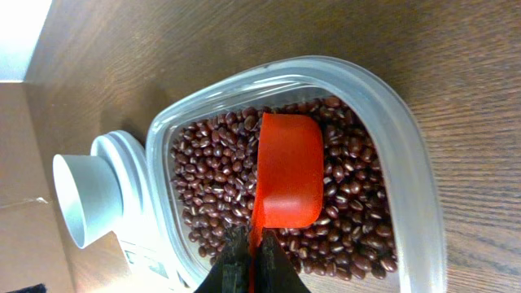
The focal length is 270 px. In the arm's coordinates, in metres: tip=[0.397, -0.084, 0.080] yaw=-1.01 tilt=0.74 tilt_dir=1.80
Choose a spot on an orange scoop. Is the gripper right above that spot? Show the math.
Orange scoop: pixel (290, 155)
Going straight down, the gripper lands at: (326, 198)
Gap right in the picture ≈ -0.007 m
Gap up in the picture ≈ 0.025 m
Picture right, in the arm's axes = (cos(yaw), sin(yaw)) = (cos(-1.01), sin(-1.01)) = (0.532, -0.847)
Picture up, in the arm's axes = (-sin(yaw), cos(yaw)) = (0.847, 0.532)
Move = gap right * picture right + gap up * picture up = -0.007 * (0.532, -0.847) + 0.025 * (0.847, 0.532) = (0.017, 0.019) m
Goal = tip + move = (0.397, -0.084) + (0.017, 0.019) = (0.414, -0.065) m
Distance to move = sqrt(0.017^2 + 0.019^2) = 0.025 m
Lined up (within 0.02 m)? 0.025 >= 0.02, so no
